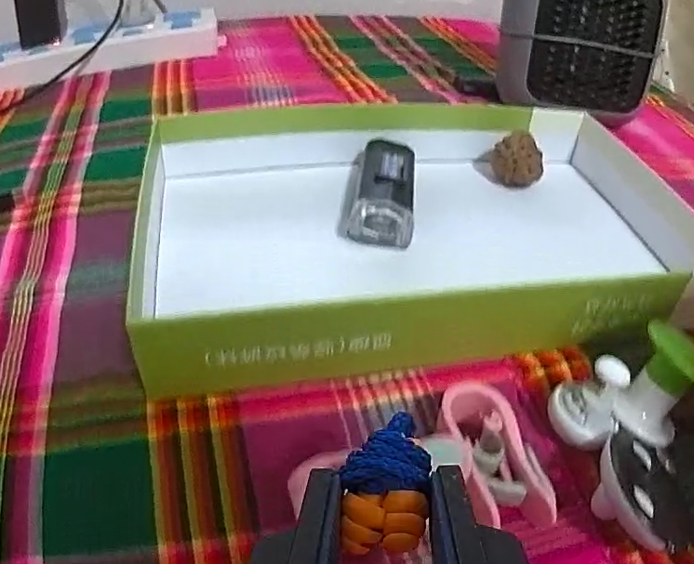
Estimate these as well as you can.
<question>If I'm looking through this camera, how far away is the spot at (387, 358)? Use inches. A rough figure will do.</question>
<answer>7</answer>
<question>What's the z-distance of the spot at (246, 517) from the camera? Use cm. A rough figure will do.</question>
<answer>15</answer>
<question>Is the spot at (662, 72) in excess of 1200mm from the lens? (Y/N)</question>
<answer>N</answer>
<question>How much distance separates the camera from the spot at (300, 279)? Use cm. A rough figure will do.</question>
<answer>23</answer>
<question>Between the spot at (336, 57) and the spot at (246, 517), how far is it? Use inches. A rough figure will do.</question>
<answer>15</answer>
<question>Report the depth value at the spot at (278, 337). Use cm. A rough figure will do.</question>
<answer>17</answer>
